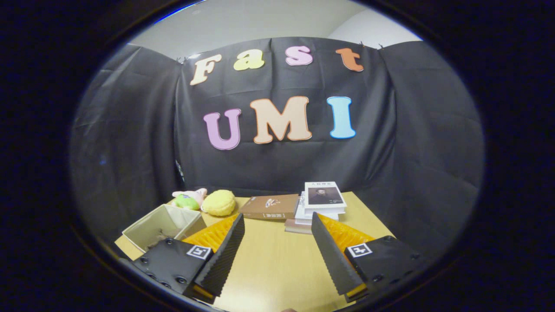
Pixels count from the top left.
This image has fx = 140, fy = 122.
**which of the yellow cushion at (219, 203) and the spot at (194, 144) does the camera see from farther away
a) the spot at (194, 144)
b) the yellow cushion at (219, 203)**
a

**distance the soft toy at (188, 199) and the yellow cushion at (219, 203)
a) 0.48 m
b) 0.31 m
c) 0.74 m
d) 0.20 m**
d

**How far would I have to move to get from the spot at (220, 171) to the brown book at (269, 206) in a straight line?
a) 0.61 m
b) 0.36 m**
a

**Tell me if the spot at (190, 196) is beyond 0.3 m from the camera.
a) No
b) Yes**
b

